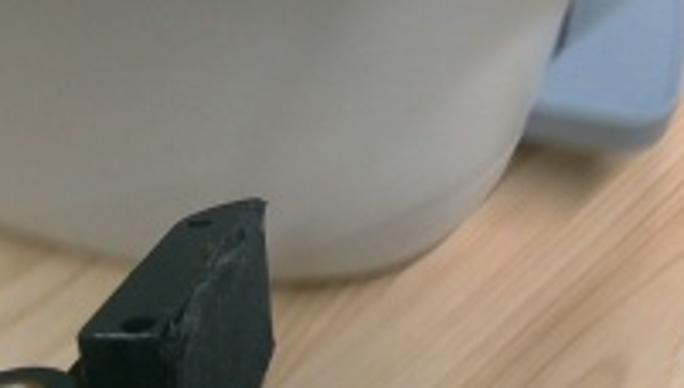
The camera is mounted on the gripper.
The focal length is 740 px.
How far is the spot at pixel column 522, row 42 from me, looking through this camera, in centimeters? 12.3 centimetres
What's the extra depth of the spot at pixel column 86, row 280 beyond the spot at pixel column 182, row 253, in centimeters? 7.3 centimetres
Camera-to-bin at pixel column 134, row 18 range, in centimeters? 10.7 centimetres
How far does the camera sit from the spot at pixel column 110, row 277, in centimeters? 16.4 centimetres
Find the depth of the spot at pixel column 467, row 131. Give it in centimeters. 13.5 centimetres
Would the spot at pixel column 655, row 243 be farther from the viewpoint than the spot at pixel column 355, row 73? Yes
